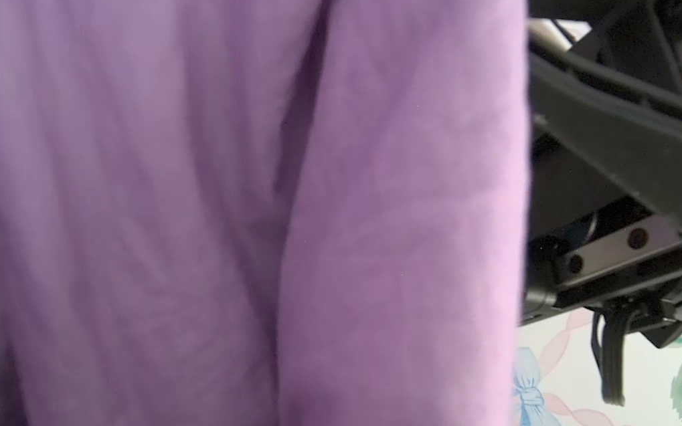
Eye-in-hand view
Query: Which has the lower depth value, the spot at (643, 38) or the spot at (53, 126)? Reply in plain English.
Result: the spot at (53, 126)
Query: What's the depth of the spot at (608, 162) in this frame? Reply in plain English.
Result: The camera is 9.5cm from the spot at (608, 162).
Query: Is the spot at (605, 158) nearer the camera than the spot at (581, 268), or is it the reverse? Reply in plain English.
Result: I'd say the spot at (605, 158).
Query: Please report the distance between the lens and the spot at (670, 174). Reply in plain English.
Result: 9.5cm.
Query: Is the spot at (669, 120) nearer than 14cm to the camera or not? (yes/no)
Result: yes
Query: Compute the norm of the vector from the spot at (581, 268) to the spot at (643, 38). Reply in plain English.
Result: Roughly 6.6cm in a straight line.
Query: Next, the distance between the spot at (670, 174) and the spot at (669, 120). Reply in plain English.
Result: Close to 1.1cm.
